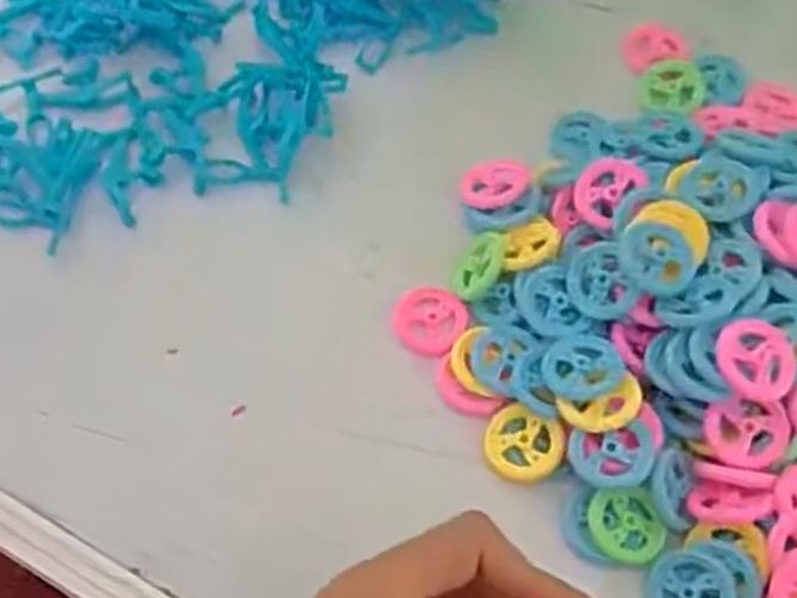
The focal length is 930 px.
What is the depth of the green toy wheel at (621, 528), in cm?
33.9
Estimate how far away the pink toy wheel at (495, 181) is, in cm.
40.5
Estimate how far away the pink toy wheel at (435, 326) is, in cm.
38.2
